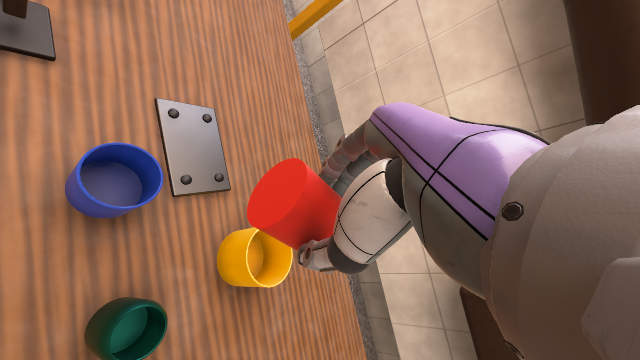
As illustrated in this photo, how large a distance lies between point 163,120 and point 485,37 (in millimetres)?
1273

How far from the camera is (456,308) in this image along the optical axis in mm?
1161

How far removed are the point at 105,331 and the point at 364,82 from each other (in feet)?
4.628

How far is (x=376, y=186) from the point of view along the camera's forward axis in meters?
0.089

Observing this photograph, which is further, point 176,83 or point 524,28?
point 524,28

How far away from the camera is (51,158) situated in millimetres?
272

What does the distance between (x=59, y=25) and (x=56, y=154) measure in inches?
6.83

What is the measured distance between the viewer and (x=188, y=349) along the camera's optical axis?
33.3 cm

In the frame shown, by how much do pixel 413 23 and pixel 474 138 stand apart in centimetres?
143.0

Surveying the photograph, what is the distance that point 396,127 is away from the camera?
0.099m

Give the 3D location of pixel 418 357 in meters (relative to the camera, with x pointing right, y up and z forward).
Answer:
(0.529, -0.954, 1.283)

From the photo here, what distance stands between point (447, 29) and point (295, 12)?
5.384 feet

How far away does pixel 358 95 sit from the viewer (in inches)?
54.70

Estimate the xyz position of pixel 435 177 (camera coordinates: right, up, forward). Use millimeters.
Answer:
(32, 1, 67)

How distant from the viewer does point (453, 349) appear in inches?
46.49

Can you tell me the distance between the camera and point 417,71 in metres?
1.196

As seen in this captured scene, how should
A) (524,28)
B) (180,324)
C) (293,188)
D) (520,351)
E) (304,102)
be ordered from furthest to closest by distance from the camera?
(524,28) > (304,102) > (180,324) > (293,188) > (520,351)

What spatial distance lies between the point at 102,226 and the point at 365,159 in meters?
0.328

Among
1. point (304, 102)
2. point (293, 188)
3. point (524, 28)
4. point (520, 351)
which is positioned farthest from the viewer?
point (524, 28)

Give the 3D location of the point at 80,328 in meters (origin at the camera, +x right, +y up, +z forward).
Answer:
(-0.260, -0.161, 0.259)

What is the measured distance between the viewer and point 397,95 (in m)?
1.260

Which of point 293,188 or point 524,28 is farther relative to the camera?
point 524,28

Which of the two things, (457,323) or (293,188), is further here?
(457,323)
